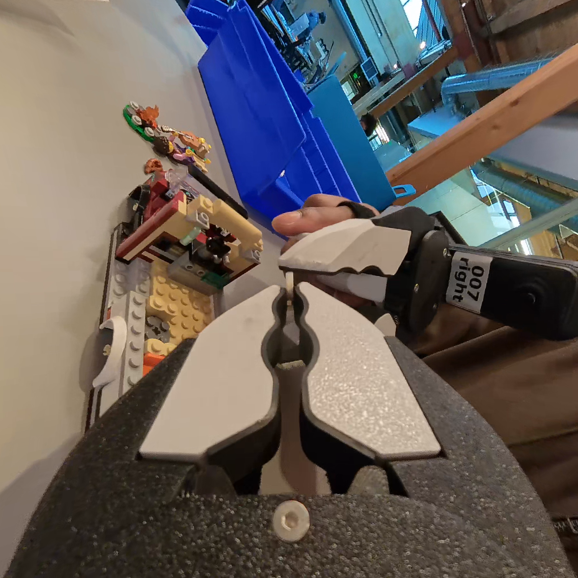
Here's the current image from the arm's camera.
Let me check the distance from the surface at column 469, row 93 to the surface at column 76, row 452. I need it in centimeters. Digits only.
Answer: 667.3
Let me check the distance from the surface at column 442, row 357 to the surface at column 181, row 13. I need it in centimeters. Digits only.
Answer: 66.4
Let me check the distance from the surface at column 544, row 181 to the surface at column 332, row 432. I need it in centimeters. Digits only.
Answer: 493.4
What's the z-distance of the surface at column 181, row 13 from the camera? I need it in centimeters. Digits only.
Answer: 54.5
